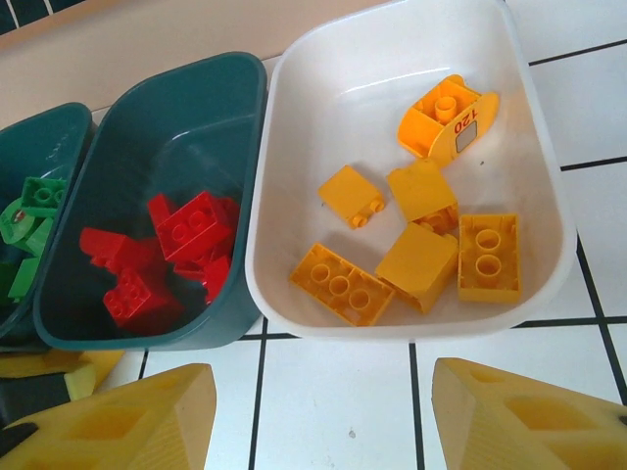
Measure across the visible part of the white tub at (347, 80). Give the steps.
True size ≈ 16.5 cm
Edges: (258, 169), (558, 169)
Size in pixels = 558 − 258 = 300 px
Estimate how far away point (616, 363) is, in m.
0.194
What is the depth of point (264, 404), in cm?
24.6
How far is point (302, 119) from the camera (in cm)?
31.3
